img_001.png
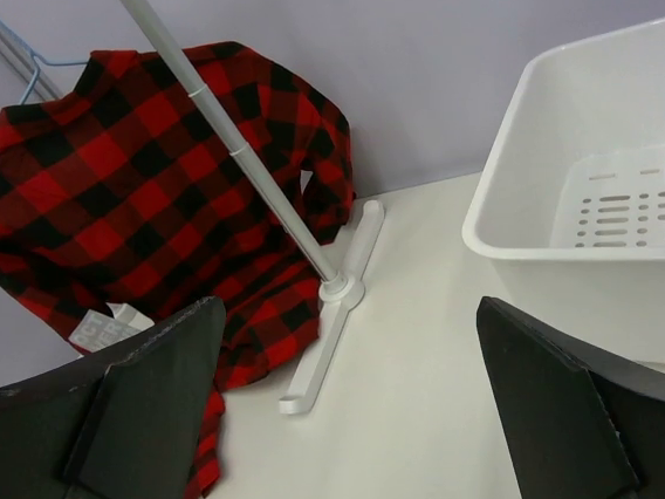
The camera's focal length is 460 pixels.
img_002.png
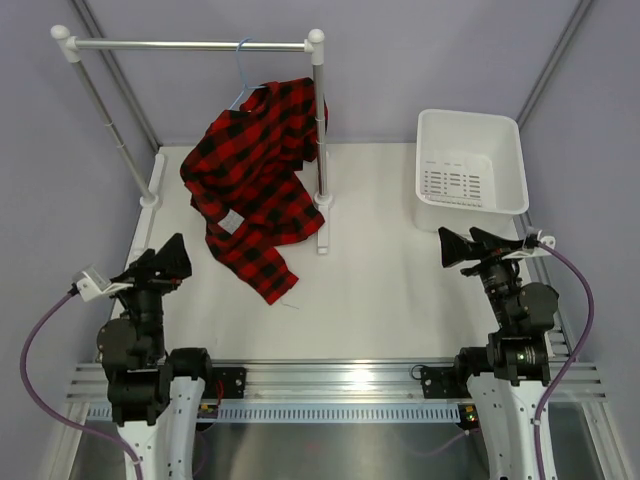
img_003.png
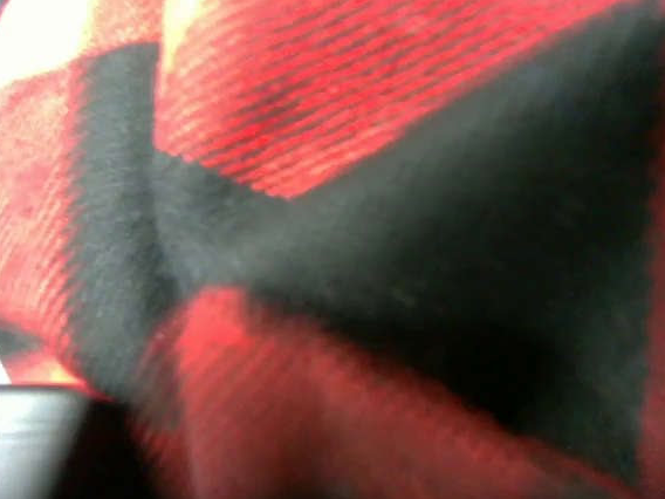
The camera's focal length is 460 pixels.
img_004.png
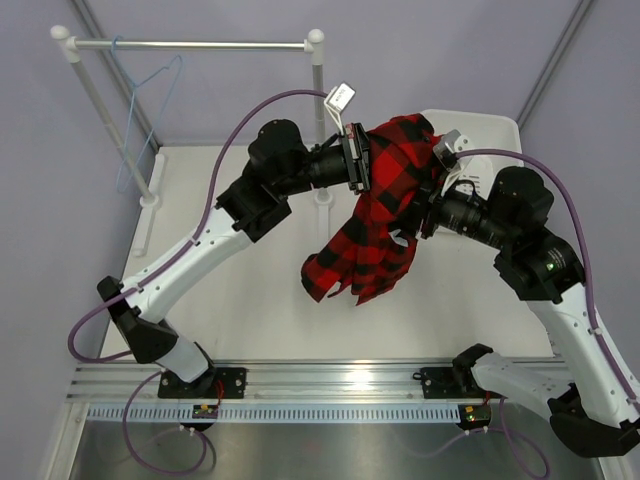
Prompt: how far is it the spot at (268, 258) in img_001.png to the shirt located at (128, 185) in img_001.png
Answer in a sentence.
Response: Going straight from the spot at (268, 258) in img_001.png to the shirt located at (128, 185) in img_001.png covers 259 mm.

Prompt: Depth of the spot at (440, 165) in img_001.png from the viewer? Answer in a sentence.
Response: The camera is separated from the spot at (440, 165) in img_001.png by 754 mm.

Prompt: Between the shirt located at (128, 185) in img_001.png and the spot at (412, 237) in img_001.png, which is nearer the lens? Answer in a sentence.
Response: Between the spot at (412, 237) in img_001.png and the shirt located at (128, 185) in img_001.png, the one that comes first in depth is the shirt located at (128, 185) in img_001.png.

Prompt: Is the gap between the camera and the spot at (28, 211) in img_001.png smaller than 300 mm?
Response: no

